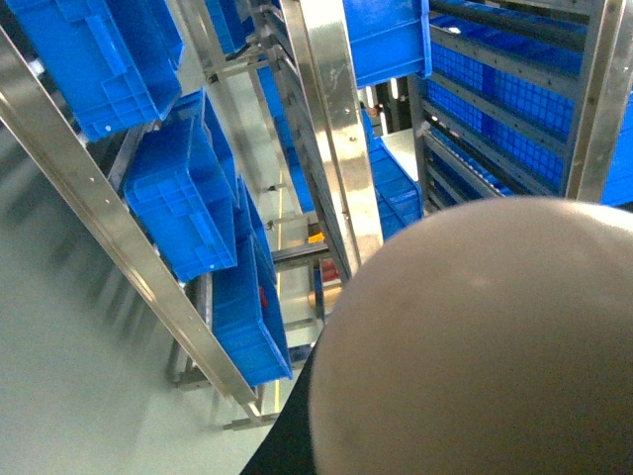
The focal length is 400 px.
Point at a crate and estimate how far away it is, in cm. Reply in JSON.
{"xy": [390, 34], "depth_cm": 73.9}
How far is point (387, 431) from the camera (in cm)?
7.1
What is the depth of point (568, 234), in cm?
7.6
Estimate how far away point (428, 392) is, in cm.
7.0
